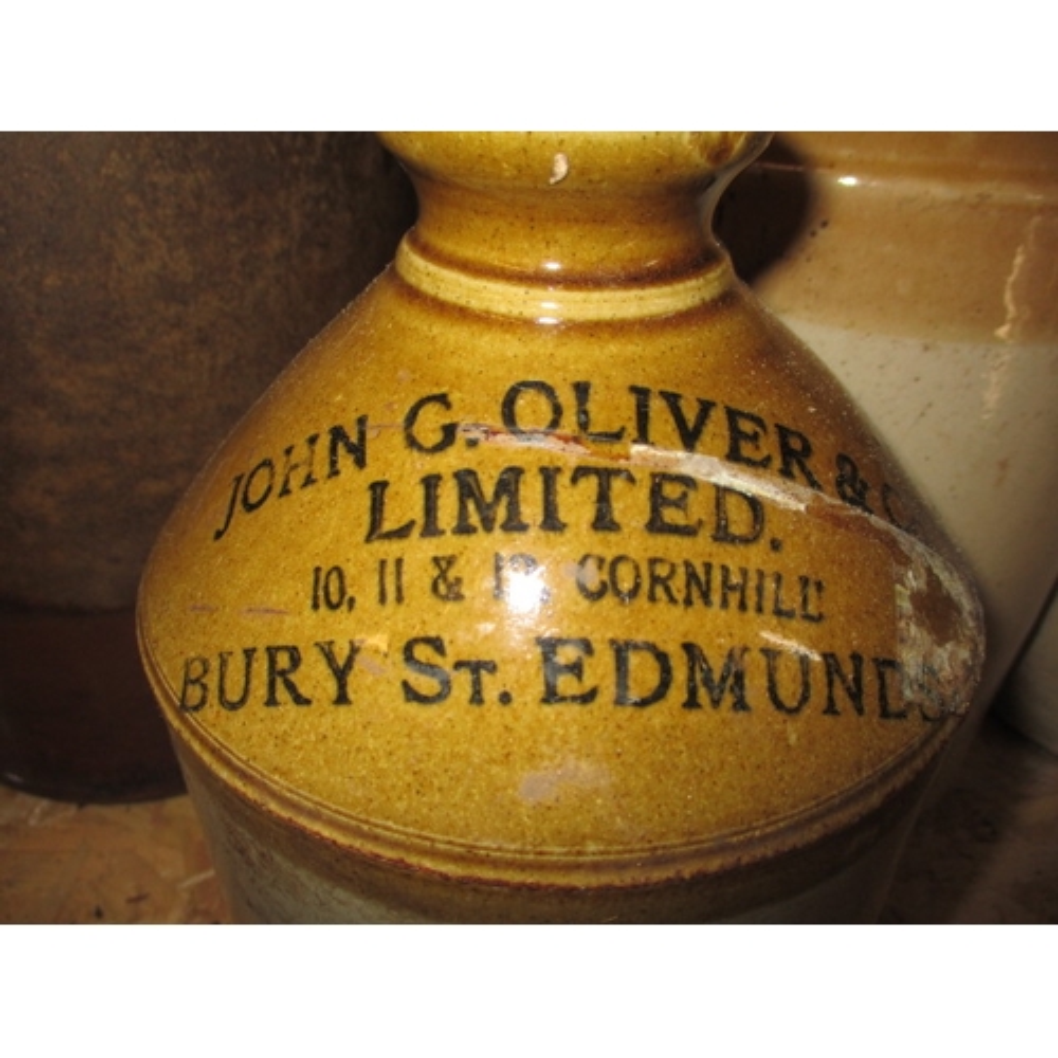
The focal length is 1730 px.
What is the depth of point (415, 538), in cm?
39.7
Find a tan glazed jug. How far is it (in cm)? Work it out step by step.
Location: (559, 578)
Edge pixels: (515, 921), (616, 134)
Size in pixels = sqrt((616 - 515)**2 + (921 - 134)**2) = 793 px
Actual size ~ 18.4 cm
Depth = focal length * actual size / size in pixels = 1730 * 18.4 / 793 = 40.1 cm
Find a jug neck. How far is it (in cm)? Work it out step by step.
Location: (570, 219)
Edge pixels: (417, 223), (709, 214)
Size in pixels = sqrt((709 - 417)**2 + (223 - 214)**2) = 292 px
Actual size ~ 6.9 cm
Depth = focal length * actual size / size in pixels = 1730 * 6.9 / 292 = 40.9 cm
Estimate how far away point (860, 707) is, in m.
0.404
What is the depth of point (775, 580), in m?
0.397
